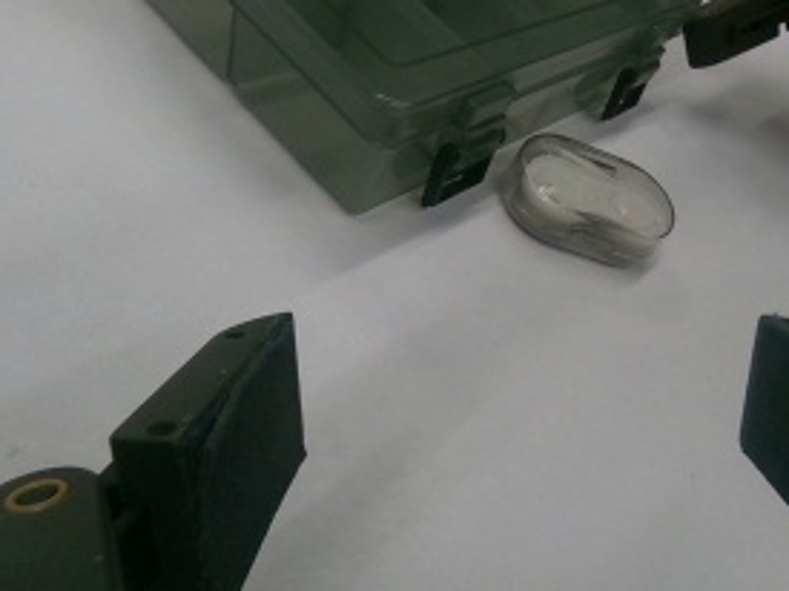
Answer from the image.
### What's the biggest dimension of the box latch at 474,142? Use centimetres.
Measured along its longest side, the box latch at 474,142 is about 4.2 centimetres.

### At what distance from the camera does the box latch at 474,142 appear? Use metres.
From the viewpoint of this photo, the box latch at 474,142 is 0.192 metres away.

